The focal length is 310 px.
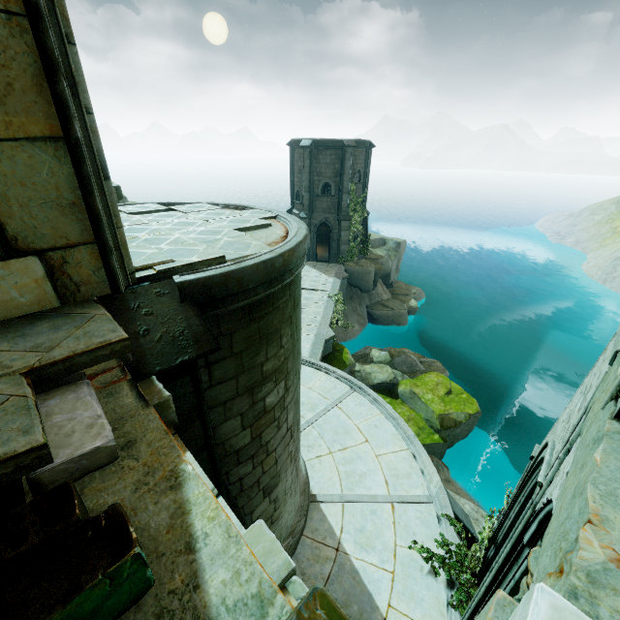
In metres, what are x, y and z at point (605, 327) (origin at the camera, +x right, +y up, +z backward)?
(31.27, -1.89, -32.75)

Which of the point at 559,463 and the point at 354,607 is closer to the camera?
the point at 559,463

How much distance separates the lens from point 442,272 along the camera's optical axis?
61500 millimetres

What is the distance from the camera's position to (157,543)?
1.43m

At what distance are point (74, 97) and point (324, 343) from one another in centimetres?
1474

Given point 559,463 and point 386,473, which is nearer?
point 559,463

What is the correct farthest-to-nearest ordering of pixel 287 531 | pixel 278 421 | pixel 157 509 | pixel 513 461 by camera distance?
pixel 513 461 > pixel 287 531 > pixel 278 421 > pixel 157 509

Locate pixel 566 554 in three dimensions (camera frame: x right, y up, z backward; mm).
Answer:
(1305, -1246, -1579)

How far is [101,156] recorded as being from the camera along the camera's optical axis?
2.53 metres

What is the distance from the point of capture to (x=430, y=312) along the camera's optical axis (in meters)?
43.3

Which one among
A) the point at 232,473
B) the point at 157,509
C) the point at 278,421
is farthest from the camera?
the point at 278,421

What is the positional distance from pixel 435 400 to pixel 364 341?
11248mm

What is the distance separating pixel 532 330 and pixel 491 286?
1460 centimetres

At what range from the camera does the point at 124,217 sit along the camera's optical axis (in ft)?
20.0

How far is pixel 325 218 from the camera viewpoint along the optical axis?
26578 mm

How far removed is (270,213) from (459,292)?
4530 centimetres

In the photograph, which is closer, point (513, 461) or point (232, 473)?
point (232, 473)

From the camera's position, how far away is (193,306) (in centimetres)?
351

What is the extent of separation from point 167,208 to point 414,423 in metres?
14.2

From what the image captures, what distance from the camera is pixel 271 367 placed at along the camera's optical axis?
17.2ft

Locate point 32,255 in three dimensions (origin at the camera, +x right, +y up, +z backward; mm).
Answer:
(-2109, 416, -2355)

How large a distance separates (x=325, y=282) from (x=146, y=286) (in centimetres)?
2083

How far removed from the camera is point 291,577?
1.83m
